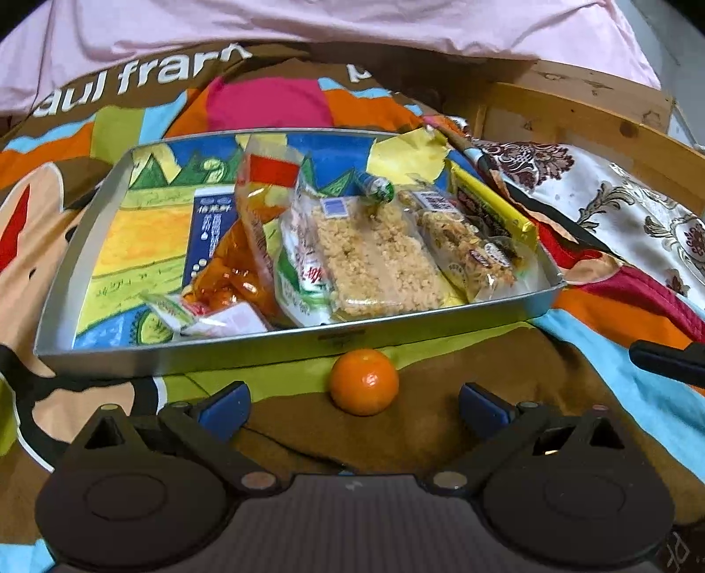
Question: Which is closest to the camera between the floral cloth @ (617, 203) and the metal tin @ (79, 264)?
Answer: The metal tin

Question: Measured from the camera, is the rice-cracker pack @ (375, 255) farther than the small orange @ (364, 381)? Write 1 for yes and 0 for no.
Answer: 1

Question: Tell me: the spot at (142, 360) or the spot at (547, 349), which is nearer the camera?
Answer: The spot at (142, 360)

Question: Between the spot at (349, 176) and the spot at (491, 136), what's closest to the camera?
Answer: The spot at (349, 176)

